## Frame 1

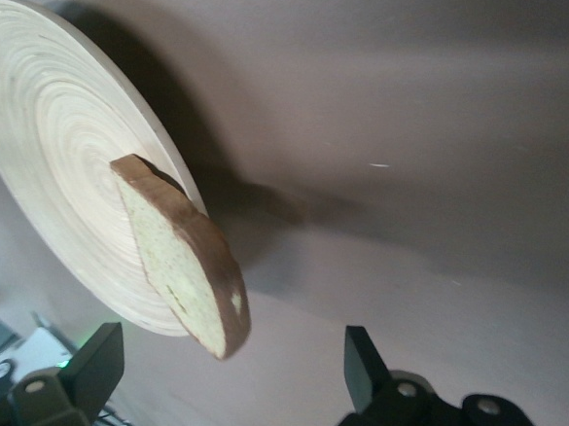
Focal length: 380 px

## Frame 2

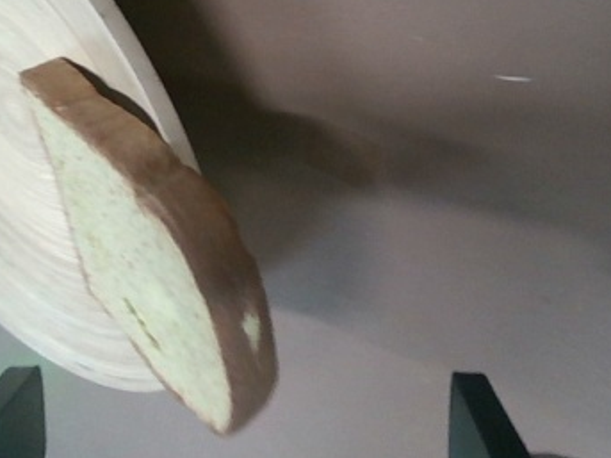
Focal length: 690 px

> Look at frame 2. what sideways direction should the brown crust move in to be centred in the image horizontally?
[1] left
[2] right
2
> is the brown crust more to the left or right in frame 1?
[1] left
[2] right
1
